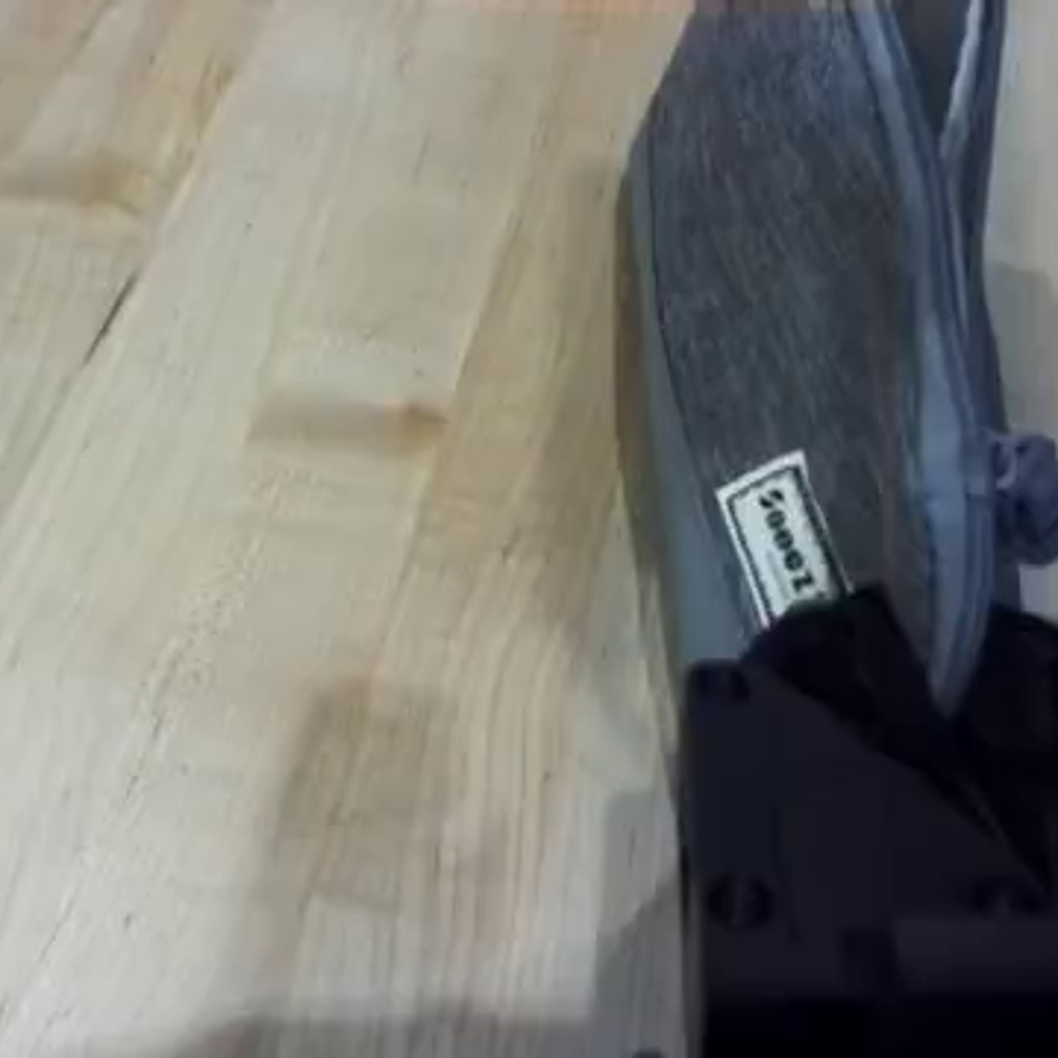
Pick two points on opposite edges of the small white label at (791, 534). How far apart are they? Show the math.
Physical size ≈ 1.9 cm
Edge pixels: (738, 552), (825, 524)
Apparent size = √((825 - 738)² + (552 - 524)²) = 91 px
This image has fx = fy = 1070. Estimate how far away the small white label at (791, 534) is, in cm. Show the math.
Depth = focal length · physical size / apparent size = 1070 · 1.9 / 91 = 22.3 cm
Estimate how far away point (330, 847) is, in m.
0.219
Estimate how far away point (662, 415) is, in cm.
25.2
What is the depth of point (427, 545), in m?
0.257
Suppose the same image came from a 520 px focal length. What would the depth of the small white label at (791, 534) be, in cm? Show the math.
Depth = focal length · physical size / apparent size = 520 · 1.9 / 91 = 10.9 cm
